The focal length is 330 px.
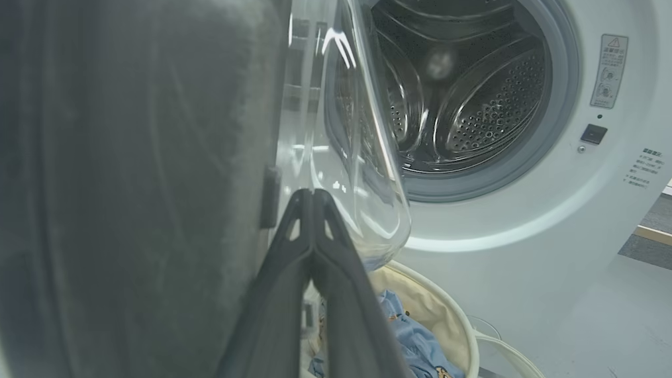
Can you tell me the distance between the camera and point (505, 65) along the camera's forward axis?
696mm

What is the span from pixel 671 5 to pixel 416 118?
52.9 centimetres

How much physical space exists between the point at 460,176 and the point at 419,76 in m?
0.38

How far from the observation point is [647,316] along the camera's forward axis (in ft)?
2.79

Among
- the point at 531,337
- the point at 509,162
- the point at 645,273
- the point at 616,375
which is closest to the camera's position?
the point at 509,162

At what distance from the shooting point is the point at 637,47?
0.34 metres

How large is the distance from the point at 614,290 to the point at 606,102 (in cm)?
79.3

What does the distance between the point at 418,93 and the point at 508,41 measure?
0.705 ft

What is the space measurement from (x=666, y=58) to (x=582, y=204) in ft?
0.61

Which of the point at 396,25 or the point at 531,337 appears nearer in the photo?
the point at 531,337

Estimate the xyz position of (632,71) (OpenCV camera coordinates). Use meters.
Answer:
(0.328, -0.130, 0.354)

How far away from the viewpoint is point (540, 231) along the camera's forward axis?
1.505ft

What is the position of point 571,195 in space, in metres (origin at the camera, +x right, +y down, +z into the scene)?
(0.305, 0.009, 0.436)

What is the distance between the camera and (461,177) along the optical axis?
0.48 meters

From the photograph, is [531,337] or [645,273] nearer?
[531,337]

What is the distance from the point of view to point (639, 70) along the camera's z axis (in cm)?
34.9

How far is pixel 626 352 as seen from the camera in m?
0.74

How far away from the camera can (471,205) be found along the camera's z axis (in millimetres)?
494

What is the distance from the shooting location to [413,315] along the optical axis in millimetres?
540

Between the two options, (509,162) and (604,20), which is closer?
(604,20)

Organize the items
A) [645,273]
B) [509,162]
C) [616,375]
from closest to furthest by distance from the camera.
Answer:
[509,162] → [616,375] → [645,273]

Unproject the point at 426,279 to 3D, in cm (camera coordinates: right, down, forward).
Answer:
(13.8, 14.0, 52.6)

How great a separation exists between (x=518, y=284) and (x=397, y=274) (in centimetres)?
17.6
